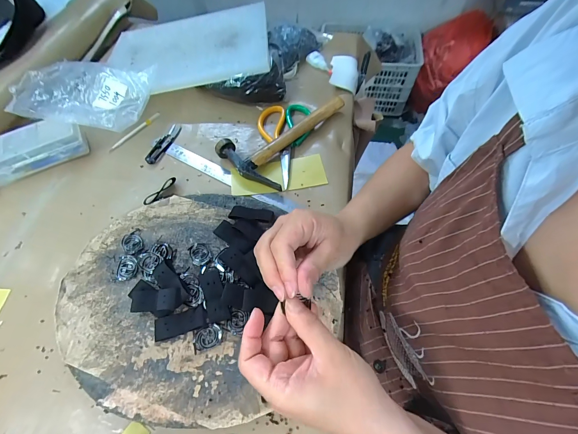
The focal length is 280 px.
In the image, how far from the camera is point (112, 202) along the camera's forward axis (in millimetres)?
467

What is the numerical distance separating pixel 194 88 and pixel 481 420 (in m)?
0.640

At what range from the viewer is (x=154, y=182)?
481mm

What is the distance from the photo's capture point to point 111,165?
0.515 meters

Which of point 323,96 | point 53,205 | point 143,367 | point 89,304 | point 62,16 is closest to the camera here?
point 143,367

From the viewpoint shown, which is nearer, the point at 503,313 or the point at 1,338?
the point at 503,313

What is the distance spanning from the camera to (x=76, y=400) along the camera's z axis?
1.052 ft

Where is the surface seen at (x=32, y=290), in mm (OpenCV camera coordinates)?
(-361, 103, 392)

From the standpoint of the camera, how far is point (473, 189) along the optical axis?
238 millimetres

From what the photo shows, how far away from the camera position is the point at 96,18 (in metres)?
0.732

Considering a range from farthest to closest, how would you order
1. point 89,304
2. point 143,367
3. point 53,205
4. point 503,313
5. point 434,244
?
point 53,205 > point 89,304 > point 143,367 > point 434,244 > point 503,313

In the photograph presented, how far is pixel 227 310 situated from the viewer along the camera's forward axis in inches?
13.29

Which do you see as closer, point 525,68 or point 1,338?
point 525,68

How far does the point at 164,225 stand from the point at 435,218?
0.359m

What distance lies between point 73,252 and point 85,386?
201 mm

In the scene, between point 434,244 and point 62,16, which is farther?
point 62,16

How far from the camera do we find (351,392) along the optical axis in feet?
0.626

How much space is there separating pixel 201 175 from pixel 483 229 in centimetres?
41.3

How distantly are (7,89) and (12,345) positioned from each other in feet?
1.521

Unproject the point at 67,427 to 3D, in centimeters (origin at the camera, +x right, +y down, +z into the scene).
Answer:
(-24.4, 23.3, 30.8)

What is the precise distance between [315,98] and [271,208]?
0.290 m

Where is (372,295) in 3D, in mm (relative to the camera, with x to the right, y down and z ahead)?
(115, 109, 386)

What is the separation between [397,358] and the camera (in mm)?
315
